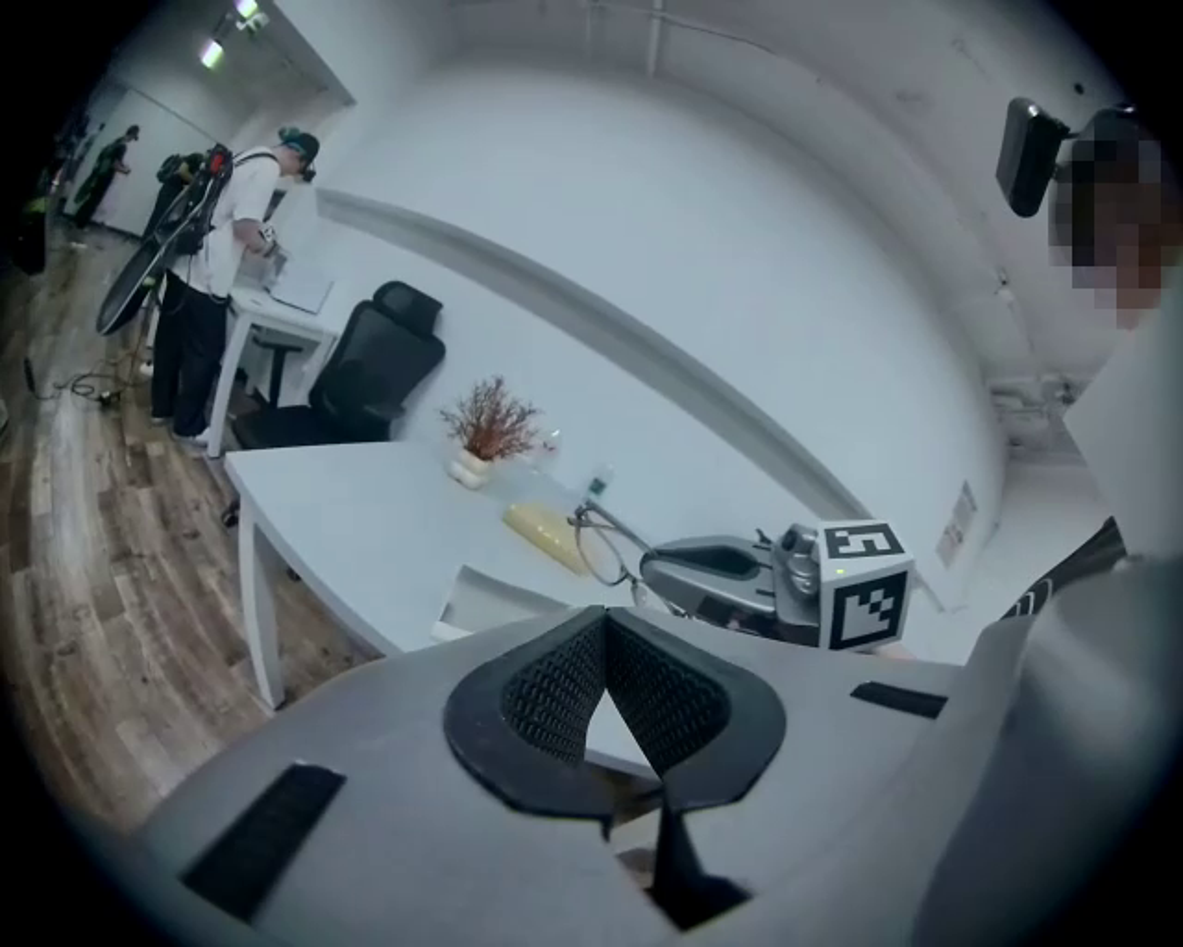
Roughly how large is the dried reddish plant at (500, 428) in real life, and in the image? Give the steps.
Physical size ≈ 20.2 cm
Endpoints: (464, 397), (528, 451)
Size in pixels = sqrt((528 - 464)^2 + (451 - 397)^2) = 84 px
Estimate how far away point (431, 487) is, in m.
0.552
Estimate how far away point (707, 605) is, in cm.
18.1
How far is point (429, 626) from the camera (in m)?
0.272
